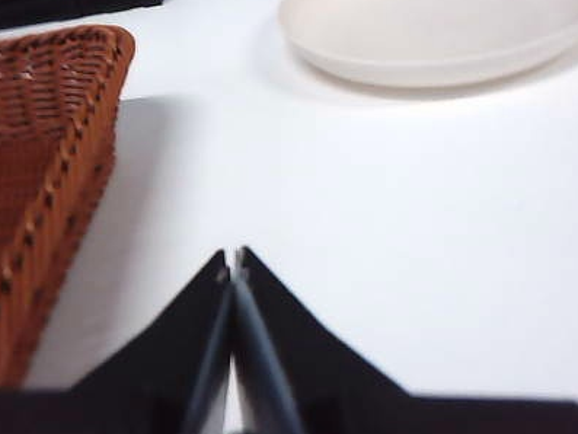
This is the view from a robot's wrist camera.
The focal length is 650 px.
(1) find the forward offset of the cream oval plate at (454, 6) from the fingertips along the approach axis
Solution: 33.8cm
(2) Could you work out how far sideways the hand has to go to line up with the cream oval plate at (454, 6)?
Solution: 14.7cm right
